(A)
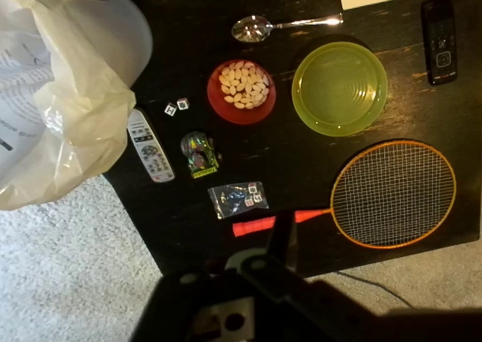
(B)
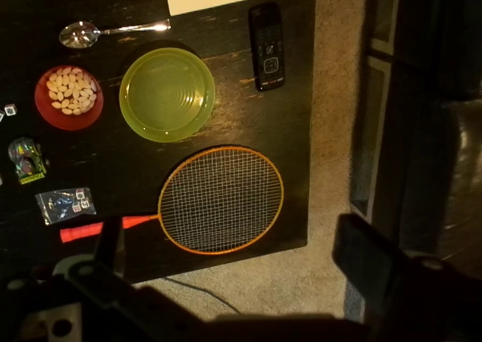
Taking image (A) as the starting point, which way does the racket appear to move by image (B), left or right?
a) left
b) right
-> a) left
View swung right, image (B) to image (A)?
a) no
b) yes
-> a) no
